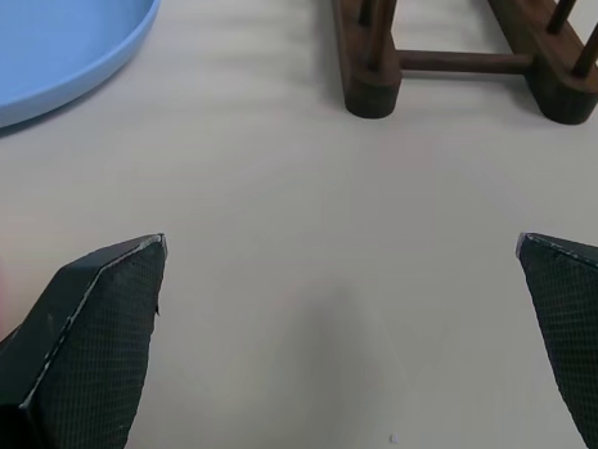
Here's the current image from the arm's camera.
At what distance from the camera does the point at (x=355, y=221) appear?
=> 7.2 inches
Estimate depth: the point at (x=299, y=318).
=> 6.1 inches
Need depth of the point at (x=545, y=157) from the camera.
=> 8.4 inches
